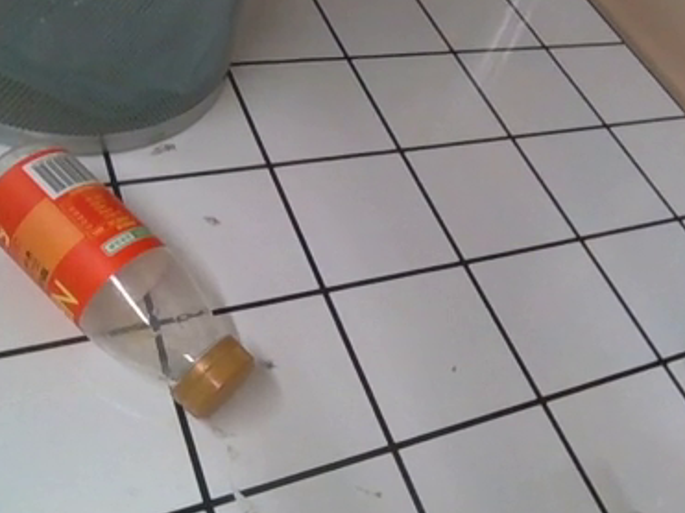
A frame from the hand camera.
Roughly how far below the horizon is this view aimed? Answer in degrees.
50°.
